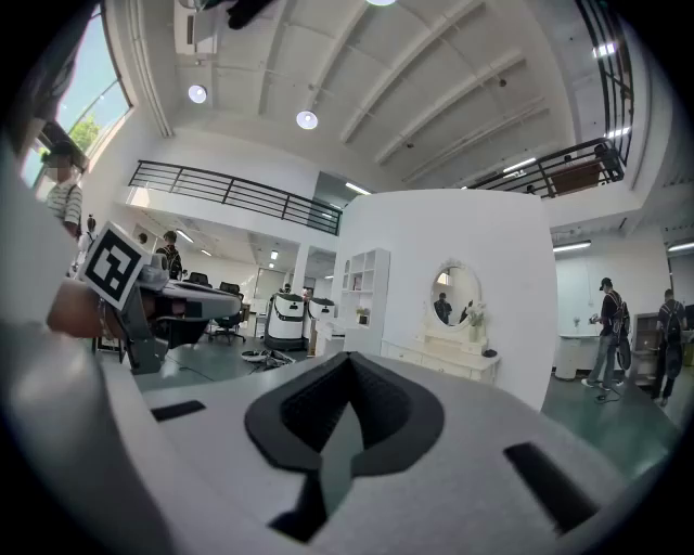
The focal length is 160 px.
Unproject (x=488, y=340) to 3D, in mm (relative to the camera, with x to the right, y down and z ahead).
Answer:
(1111, 552, 1010)

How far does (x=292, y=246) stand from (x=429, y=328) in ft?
12.504

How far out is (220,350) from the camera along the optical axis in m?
1.906

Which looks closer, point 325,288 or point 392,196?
point 392,196

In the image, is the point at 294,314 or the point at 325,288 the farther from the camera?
the point at 325,288

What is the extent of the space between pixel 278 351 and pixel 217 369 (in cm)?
99.6

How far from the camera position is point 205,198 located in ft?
9.133

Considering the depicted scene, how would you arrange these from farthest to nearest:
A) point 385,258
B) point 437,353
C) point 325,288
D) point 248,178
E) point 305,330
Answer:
point 325,288 > point 248,178 > point 305,330 > point 385,258 > point 437,353

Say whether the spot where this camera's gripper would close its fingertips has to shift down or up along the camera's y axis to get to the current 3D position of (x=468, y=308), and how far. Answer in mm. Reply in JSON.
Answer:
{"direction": "down", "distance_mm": 252}

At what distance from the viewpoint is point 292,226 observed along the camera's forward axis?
3.721 metres

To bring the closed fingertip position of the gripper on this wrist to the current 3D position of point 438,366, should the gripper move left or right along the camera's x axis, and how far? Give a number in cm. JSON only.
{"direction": "right", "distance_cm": 63.9}

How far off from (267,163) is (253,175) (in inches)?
22.45

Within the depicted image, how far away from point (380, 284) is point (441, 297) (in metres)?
0.875

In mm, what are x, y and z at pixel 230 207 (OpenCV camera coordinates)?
(-2709, -1468, 3064)

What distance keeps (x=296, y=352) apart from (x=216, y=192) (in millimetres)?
4009

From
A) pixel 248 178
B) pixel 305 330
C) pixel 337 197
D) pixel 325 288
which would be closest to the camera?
pixel 305 330

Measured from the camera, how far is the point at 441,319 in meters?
1.457

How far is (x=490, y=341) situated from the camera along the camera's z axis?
992 millimetres

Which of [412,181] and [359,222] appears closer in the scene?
[359,222]

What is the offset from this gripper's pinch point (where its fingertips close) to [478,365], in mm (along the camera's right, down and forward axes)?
(802, 526, 657)

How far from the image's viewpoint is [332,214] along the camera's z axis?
14.473 ft

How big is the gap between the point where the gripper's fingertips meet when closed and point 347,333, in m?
1.932

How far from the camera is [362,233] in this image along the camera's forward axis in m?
3.186

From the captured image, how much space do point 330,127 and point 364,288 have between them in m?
5.061

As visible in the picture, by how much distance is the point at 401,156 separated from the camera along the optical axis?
471.9 centimetres

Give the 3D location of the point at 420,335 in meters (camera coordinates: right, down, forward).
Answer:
(0.702, 0.633, 1.486)

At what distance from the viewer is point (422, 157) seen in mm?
4561
